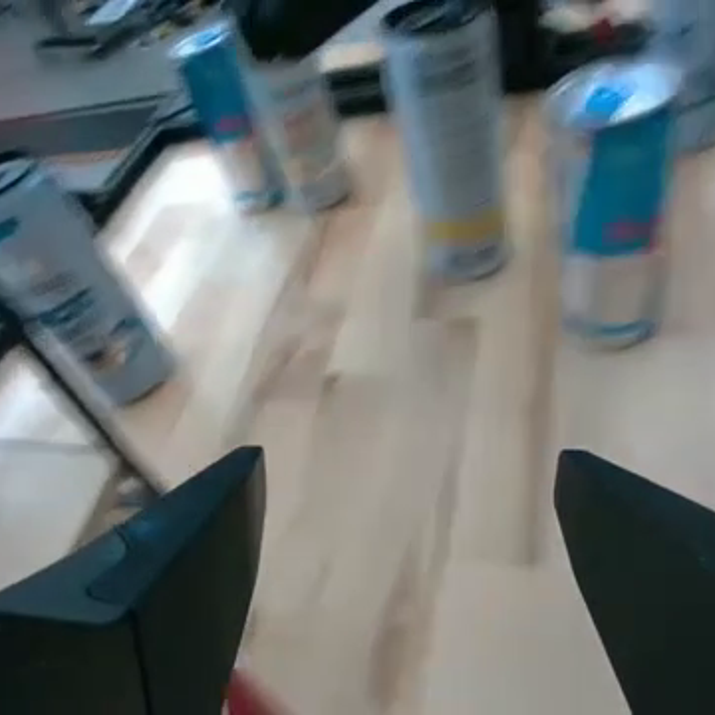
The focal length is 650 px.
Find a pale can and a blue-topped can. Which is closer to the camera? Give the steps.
Pale can: pixel (441, 68), depth ≈ 31.7 cm
Blue-topped can: pixel (610, 102), depth ≈ 26.5 cm
Depths: 26.5 < 31.7
Answer: blue-topped can
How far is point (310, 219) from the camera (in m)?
0.51
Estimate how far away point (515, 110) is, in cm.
54.7
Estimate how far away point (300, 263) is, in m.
0.48
